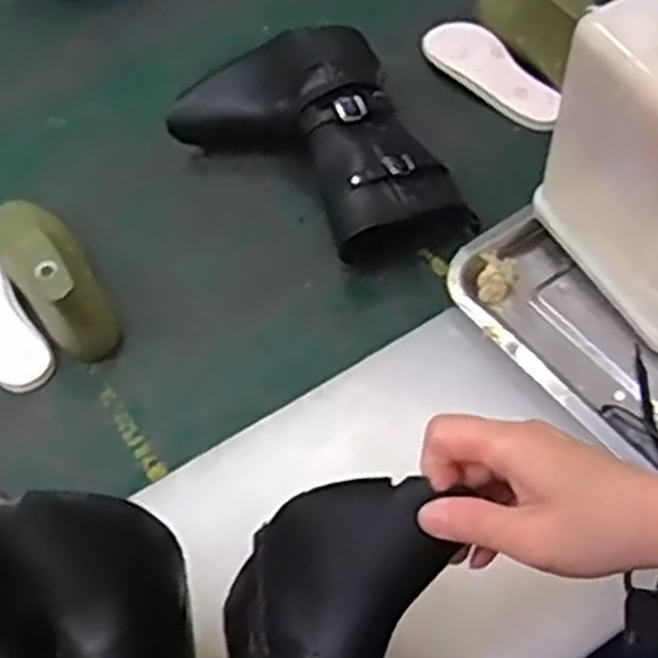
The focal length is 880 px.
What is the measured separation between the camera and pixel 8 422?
26.61 inches

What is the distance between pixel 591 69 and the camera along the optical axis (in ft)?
1.721

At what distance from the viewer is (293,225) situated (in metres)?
0.774

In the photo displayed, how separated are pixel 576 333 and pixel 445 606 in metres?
0.223

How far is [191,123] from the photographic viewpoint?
0.799 m

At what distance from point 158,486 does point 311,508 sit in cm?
19.2

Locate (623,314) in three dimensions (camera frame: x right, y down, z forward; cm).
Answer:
(20.2, -1.0, 59.6)

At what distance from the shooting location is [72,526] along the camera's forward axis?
406mm

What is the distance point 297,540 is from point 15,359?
1.202ft

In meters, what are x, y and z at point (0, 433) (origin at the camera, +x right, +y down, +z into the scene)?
(-0.244, 0.080, 0.670)

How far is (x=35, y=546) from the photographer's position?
39.7cm

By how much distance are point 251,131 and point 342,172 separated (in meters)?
0.124

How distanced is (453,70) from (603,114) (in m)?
0.325

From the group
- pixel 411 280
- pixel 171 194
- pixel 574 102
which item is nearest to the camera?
pixel 574 102

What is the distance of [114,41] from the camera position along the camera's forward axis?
35.78 inches

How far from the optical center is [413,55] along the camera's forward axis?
0.869 m

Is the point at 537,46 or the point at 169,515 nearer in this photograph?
the point at 169,515

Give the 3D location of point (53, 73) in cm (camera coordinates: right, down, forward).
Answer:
(-26.0, -23.8, 89.8)

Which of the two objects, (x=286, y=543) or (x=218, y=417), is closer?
(x=286, y=543)

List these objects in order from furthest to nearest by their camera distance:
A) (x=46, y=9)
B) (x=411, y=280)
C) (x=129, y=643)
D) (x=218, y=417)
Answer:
(x=46, y=9) > (x=411, y=280) > (x=218, y=417) > (x=129, y=643)

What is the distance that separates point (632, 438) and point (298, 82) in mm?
415

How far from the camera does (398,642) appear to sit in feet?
1.590

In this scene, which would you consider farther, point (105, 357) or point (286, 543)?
point (105, 357)
